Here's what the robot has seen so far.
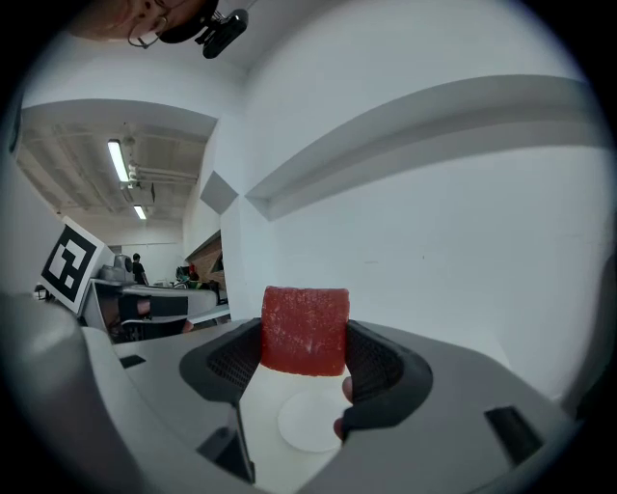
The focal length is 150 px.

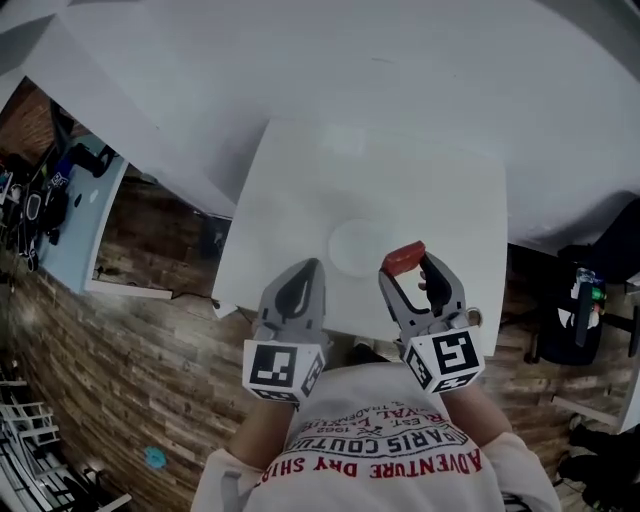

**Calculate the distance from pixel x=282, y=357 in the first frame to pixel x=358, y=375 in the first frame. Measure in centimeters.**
~5.0 cm

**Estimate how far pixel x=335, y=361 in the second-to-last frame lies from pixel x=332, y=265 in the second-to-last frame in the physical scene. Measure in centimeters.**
~52.2 cm

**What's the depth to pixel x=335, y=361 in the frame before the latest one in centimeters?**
~8.2 cm

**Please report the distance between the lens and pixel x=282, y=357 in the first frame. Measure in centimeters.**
~8.5 cm

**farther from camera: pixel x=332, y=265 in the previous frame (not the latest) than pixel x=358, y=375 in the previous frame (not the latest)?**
yes

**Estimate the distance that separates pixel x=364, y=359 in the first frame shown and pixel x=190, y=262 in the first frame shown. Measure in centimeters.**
~508.7 cm

